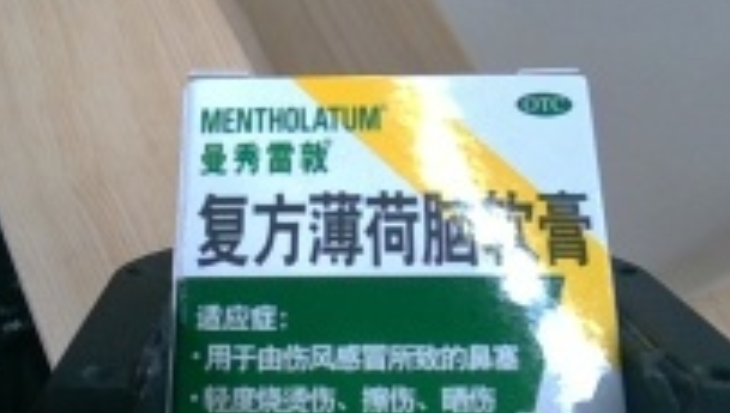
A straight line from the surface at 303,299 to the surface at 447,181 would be 0.022 metres long.
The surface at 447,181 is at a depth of 0.093 metres.
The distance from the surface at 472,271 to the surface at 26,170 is 0.175 metres.
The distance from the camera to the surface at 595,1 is 0.247 metres.
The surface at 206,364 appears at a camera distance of 0.084 metres.
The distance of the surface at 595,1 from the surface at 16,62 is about 0.177 metres.
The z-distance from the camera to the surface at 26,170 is 0.222 metres.
